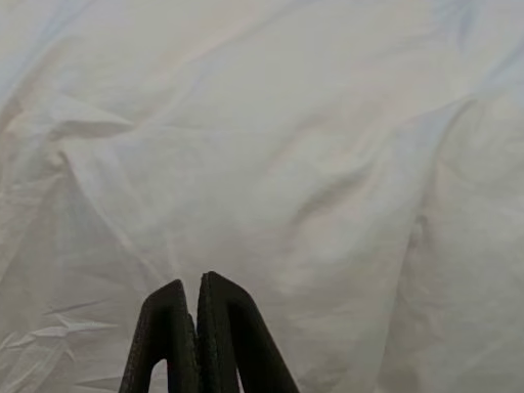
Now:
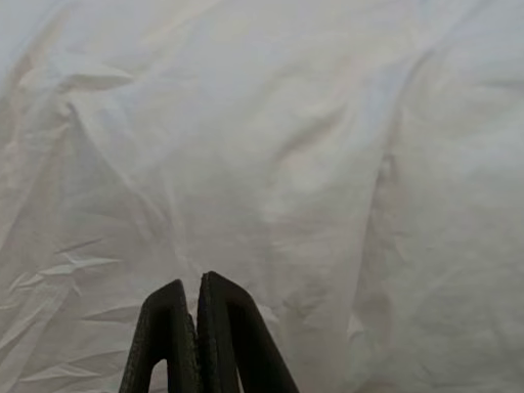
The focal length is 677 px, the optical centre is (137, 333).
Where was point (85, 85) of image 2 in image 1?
[79, 132]
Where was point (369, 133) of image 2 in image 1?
[400, 194]
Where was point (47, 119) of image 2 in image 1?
[37, 169]
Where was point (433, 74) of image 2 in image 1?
[473, 126]
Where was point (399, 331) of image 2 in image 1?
out of view
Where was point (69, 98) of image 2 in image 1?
[61, 147]
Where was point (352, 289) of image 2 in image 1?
[377, 365]
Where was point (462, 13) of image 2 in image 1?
[505, 54]
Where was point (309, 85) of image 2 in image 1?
[332, 138]
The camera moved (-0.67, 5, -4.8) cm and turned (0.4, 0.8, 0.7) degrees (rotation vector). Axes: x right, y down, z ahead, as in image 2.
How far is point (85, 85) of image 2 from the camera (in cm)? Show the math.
Same point in image 1: (79, 132)
Lens distortion: small
Corrected for the turn = (79, 132) rotated by (-0.4, -0.8, -0.7) degrees = (67, 138)
Shift in y = 138 - 85 = 53 px
Pixels from centre = 138 - 333 = -195 px
Depth = (focal length · move down - pixels from centre · move ahead) / shift = (677 · 5 - (-195) · (-4.8)) / 53 = (3385 - 936) / 53 = 2449 / 53 = 46.2 cm
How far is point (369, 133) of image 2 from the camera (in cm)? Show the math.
Same point in image 1: (400, 194)
Lens distortion: small
Corrected for the turn = (400, 194) rotated by (-0.4, -0.8, -0.7) degrees = (387, 197)
Shift in y = 197 - 133 = 64 px
Pixels from centre = 197 - 333 = -136 px
Depth = (focal length · move down - pixels from centre · move ahead) / shift = (677 · 5 - (-136) · (-4.8)) / 64 = (3385 - 652.8) / 64 = 2732.2 / 64 = 42.7 cm
